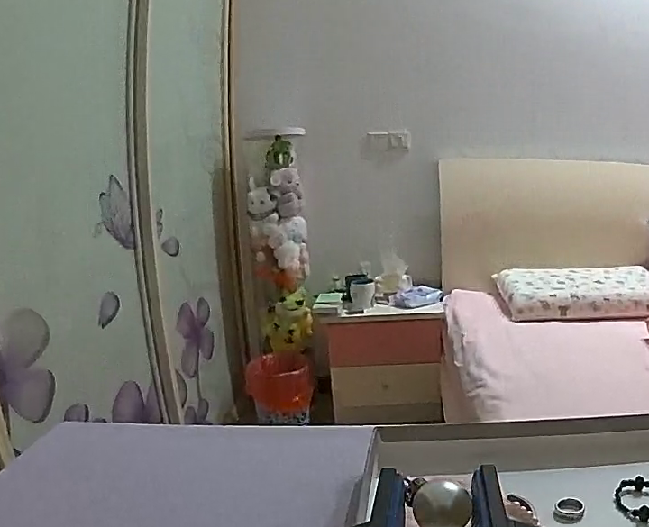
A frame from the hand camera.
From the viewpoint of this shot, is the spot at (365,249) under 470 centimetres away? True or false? True
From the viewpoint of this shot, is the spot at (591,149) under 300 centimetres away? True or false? True
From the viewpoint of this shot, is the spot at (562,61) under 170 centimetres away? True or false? False
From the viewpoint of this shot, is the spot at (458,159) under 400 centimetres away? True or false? True
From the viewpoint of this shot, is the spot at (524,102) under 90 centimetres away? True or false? False
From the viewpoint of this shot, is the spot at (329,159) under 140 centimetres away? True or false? False
